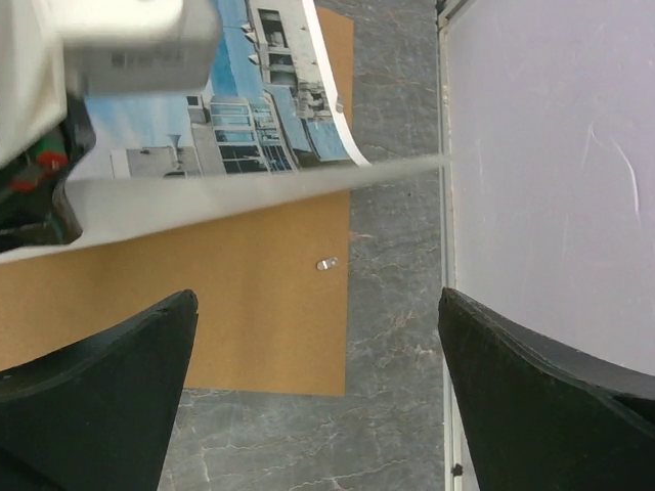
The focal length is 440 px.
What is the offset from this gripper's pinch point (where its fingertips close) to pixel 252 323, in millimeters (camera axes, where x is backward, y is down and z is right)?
(-199, 44, -55)

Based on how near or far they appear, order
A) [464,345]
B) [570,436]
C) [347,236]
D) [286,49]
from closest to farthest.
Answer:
1. [570,436]
2. [464,345]
3. [347,236]
4. [286,49]

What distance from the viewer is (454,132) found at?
0.54 m

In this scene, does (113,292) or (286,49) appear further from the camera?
(286,49)

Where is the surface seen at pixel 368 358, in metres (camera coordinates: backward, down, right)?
(-0.385, 0.099, 0.036)

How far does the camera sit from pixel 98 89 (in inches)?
4.88

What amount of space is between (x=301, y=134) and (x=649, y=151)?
0.935ft

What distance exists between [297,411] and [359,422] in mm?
57

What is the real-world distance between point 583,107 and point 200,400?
0.41 metres

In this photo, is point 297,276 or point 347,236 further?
point 347,236

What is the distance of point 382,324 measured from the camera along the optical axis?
40.2 cm

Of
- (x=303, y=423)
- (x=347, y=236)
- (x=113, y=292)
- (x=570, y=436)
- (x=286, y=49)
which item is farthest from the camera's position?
(x=286, y=49)

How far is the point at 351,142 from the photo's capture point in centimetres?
44.7

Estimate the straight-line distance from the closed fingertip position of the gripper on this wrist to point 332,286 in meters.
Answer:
0.24

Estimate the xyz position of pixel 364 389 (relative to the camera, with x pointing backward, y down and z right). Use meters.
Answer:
(-0.376, 0.122, 0.032)

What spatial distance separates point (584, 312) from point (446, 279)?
0.426 feet

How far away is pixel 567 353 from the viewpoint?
90mm

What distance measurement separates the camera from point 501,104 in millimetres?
495

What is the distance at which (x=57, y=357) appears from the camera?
0.287 ft

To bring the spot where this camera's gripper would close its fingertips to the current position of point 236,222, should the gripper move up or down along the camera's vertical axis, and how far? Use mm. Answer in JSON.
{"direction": "up", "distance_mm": 37}

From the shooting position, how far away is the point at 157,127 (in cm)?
36.2

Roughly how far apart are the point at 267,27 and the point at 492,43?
10.76 inches

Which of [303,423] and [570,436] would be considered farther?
[303,423]

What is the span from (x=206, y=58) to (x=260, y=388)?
264 mm

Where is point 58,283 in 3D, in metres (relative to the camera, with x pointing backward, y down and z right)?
(-0.297, 0.026, -0.184)

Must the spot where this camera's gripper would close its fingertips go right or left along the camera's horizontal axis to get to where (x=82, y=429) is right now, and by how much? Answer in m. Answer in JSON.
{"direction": "left", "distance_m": 0.040}

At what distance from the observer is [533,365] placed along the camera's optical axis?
8.4cm
